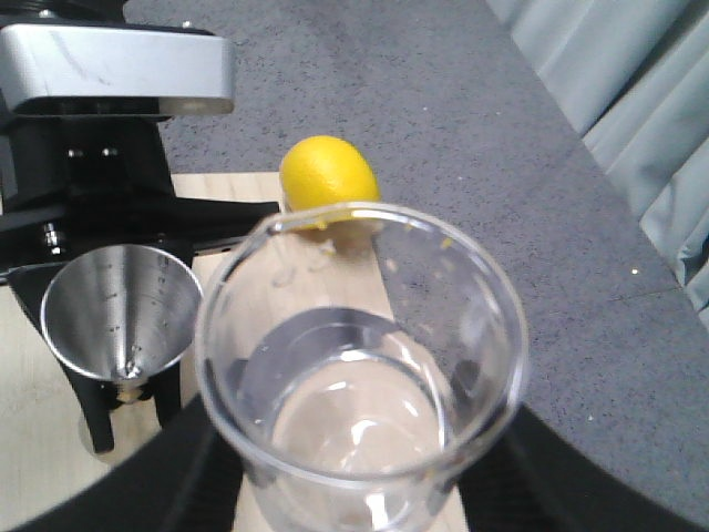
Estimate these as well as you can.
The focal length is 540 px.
In this photo, of the point at (591,410) and the jigger at (122,311), the one closer to the camera is the jigger at (122,311).
The range from the camera to the point at (41,17) is 6.1 inches.
Of the point at (563,106) and the point at (415,256), the lower depth value goes to the point at (415,256).
The depth of the point at (483,396) is 3.9 inches.
Of the point at (378,171) and the point at (176,385), the camera is farther from the point at (378,171).
The jigger at (122,311) lies at a distance from the point at (591,410) of about 14.8 inches.
